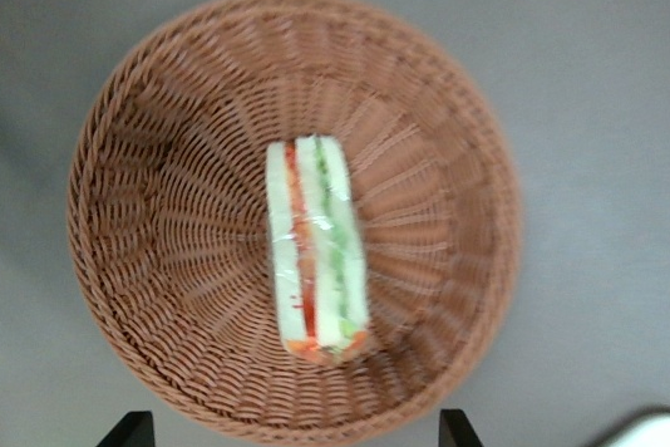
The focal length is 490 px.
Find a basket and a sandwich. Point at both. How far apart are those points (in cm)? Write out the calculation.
Basket: at (116, 162), depth ~ 32.1 cm
Sandwich: at (316, 251), depth ~ 27.3 cm
Offset across the image ~ 15.0 cm
Depth offset = 32.1 - 27.3 = 4.8 cm
Total distance = sqrt(offset across the image**2 + depth offset**2) = sqrt(15.0**2 + 4.8**2) = 15.7 cm
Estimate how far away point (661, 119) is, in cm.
32.3
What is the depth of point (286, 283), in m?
0.263
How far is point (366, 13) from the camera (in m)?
0.276
